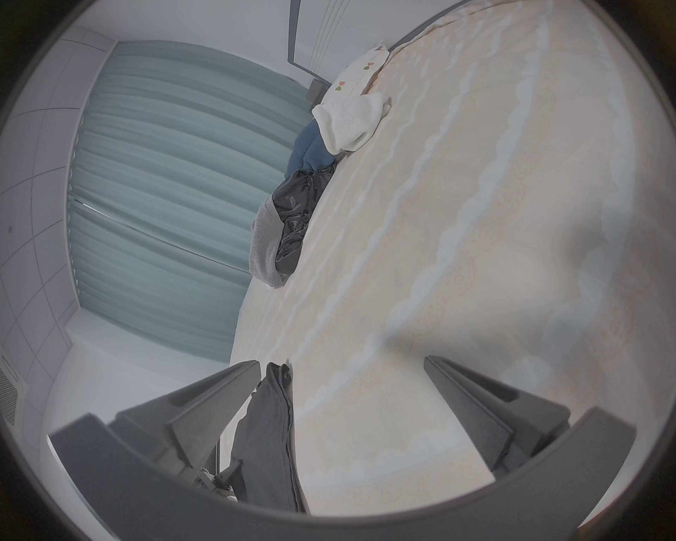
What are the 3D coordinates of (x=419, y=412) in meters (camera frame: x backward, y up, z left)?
(-0.079, -0.077, -0.045)

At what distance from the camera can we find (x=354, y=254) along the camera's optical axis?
0.196 m

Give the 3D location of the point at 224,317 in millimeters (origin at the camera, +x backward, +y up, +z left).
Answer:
(-1856, -537, 1297)

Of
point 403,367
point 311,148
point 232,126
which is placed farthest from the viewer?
point 232,126

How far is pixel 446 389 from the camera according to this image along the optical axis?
6.5 centimetres

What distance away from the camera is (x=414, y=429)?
0.076 m

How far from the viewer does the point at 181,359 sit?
1.847 meters

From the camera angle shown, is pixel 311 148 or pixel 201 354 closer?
pixel 311 148

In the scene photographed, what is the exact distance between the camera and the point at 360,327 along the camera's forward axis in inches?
5.86

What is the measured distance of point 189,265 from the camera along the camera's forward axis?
1.469m

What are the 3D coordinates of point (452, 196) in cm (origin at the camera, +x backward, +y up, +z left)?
(-10.8, 5.1, -7.9)

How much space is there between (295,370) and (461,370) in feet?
0.703

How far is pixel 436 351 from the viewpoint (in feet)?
0.286

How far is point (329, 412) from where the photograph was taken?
13.8 cm

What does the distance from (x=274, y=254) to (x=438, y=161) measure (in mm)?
333

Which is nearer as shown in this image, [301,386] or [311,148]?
[301,386]

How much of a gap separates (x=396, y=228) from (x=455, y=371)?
11.7 centimetres

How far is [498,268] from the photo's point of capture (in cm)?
7.3

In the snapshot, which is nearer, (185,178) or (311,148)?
(311,148)

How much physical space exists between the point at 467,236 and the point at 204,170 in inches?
68.40

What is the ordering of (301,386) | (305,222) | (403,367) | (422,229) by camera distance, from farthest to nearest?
(305,222), (301,386), (422,229), (403,367)

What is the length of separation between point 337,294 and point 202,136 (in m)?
1.685

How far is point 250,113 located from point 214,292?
66.14 inches
